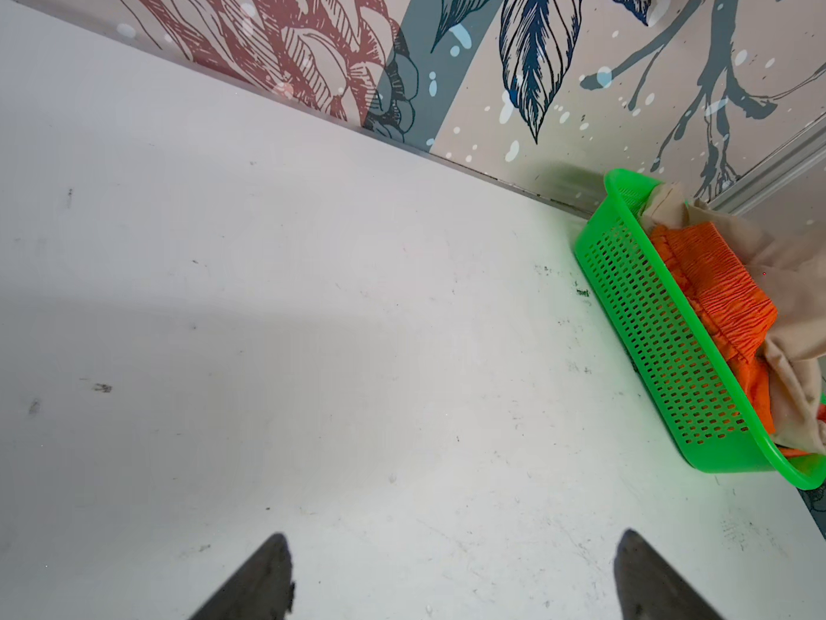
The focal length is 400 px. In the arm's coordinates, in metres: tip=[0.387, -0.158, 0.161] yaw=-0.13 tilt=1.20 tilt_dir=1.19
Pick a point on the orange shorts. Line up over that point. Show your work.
Orange shorts: at (709, 269)
Spot straight below the gripper: (283, 607)
Gap right in the picture ≈ 0.328 m
Gap up in the picture ≈ 0.270 m
Picture right, in the arm's axes = (cos(yaw), sin(yaw)) = (cos(-0.13), sin(-0.13)) = (0.992, -0.130)
Picture up, in the arm's axes = (-sin(yaw), cos(yaw)) = (0.130, 0.992)
Move = gap right * picture right + gap up * picture up = 0.328 * (0.992, -0.130) + 0.270 * (0.130, 0.992) = (0.360, 0.225) m
New position = tip + move = (0.387, -0.158) + (0.360, 0.225) = (0.747, 0.067) m
Distance to move = sqrt(0.360^2 + 0.225^2) = 0.425 m
Lined up before the move (within 0.02 m)? 0.425 >= 0.02, so no
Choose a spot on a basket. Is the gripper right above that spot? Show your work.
Basket: at (653, 337)
Spot straight below the gripper: (283, 607)
Gap right in the picture ≈ 0.333 m
Gap up in the picture ≈ 0.240 m
Picture right, in the arm's axes = (cos(yaw), sin(yaw)) = (cos(-0.13), sin(-0.13)) = (0.992, -0.130)
Picture up, in the arm's axes = (-sin(yaw), cos(yaw)) = (0.130, 0.992)
Move = gap right * picture right + gap up * picture up = 0.333 * (0.992, -0.130) + 0.240 * (0.130, 0.992) = (0.362, 0.195) m
New position = tip + move = (0.387, -0.158) + (0.362, 0.195) = (0.749, 0.037) m
Distance to move = sqrt(0.362^2 + 0.195^2) = 0.411 m
Lined up (within 0.02 m)? 0.411 >= 0.02, so no
